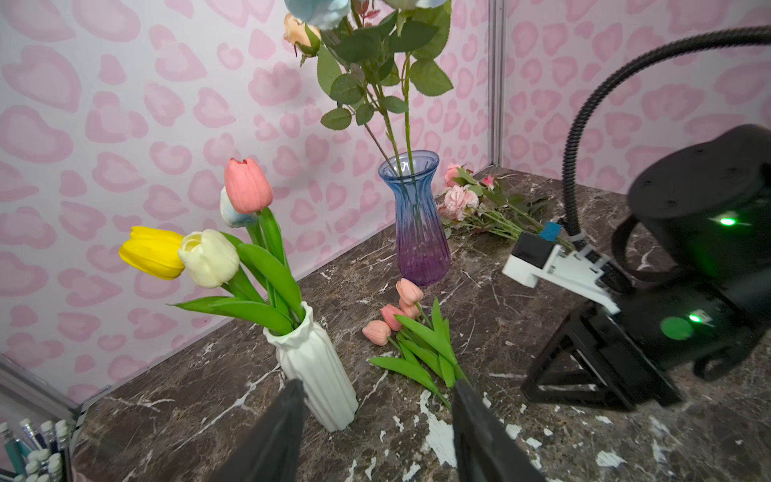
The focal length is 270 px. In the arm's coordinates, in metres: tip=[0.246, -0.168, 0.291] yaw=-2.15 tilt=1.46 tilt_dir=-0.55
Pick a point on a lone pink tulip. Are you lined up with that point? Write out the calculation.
Lone pink tulip: pixel (248, 185)
Spot straight below the gripper: below the image
Gap right in the image: about -0.100 m
Gap up in the image: about 0.153 m
Image right, in the arm's axes = (cos(yaw), sin(yaw)) = (cos(-2.15), sin(-2.15)) = (-0.547, -0.837)
Image up, in the arm's axes = (-sin(yaw), cos(yaw)) = (0.837, -0.547)
Move = gap right * image right + gap up * image up = -0.100 * (-0.547, -0.837) + 0.153 * (0.837, -0.547) = (0.183, 0.000) m
Target = tip + move = (0.246, -0.168) + (0.183, 0.000) = (0.429, -0.168) m
Length of the move = sqrt(0.183^2 + 0.000^2) = 0.183 m
Lined up (within 0.02 m)? 0.183 >= 0.02, so no
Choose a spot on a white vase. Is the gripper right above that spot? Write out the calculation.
White vase: pixel (313, 367)
Spot straight below the gripper: below the image
Gap right in the image: about -0.105 m
Gap up in the image: about 0.118 m
Image right, in the arm's axes = (cos(yaw), sin(yaw)) = (cos(-2.15), sin(-2.15)) = (-0.547, -0.837)
Image up, in the arm's axes = (-sin(yaw), cos(yaw)) = (0.837, -0.547)
Move = gap right * image right + gap up * image up = -0.105 * (-0.547, -0.837) + 0.118 * (0.837, -0.547) = (0.156, 0.023) m
Target = tip + move = (0.246, -0.168) + (0.156, 0.023) = (0.402, -0.145) m
Length of the move = sqrt(0.156^2 + 0.023^2) = 0.158 m
Lined up (within 0.02 m)? 0.158 >= 0.02, so no
